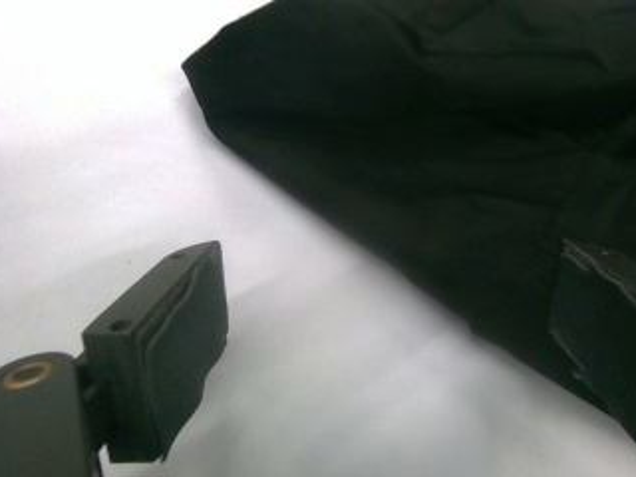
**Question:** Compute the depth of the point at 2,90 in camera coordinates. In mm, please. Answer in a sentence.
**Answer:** In this image, the depth of the point at 2,90 is roughly 139 mm.

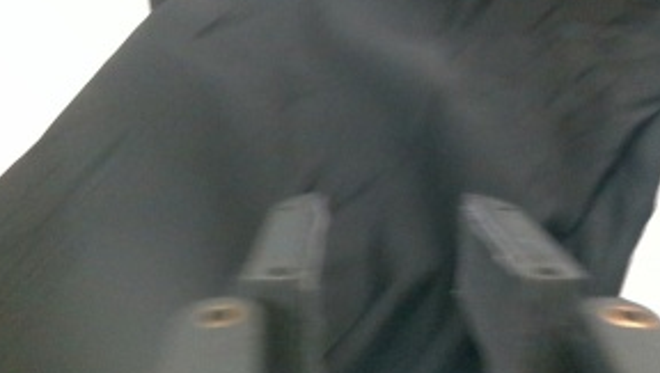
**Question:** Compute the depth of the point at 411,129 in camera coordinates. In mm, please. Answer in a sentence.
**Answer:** In this image, the depth of the point at 411,129 is roughly 194 mm.

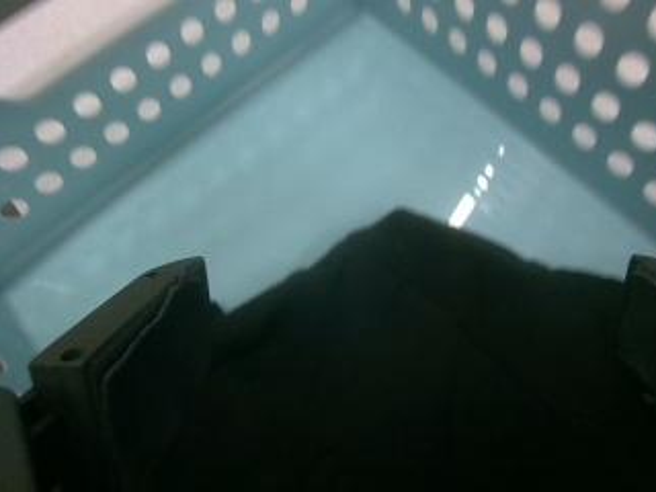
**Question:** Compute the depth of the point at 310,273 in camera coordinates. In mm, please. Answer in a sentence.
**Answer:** In this image, the depth of the point at 310,273 is roughly 168 mm.

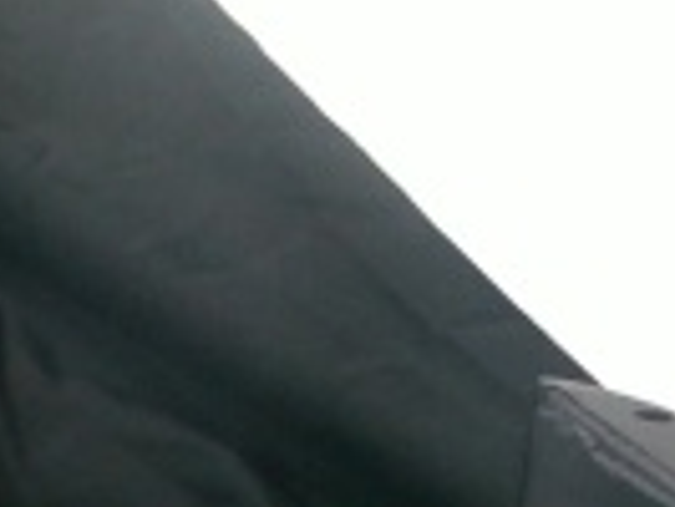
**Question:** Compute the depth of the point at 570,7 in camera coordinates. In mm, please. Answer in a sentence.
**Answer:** In this image, the depth of the point at 570,7 is roughly 259 mm.

